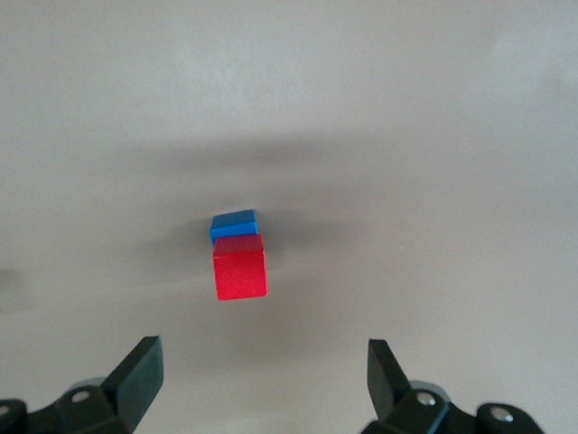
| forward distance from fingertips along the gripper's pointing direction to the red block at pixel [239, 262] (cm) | 16.5 |
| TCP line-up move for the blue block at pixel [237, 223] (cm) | left 4.4; up 2.9 |
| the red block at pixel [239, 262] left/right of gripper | left |
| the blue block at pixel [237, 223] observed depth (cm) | 37.5 |
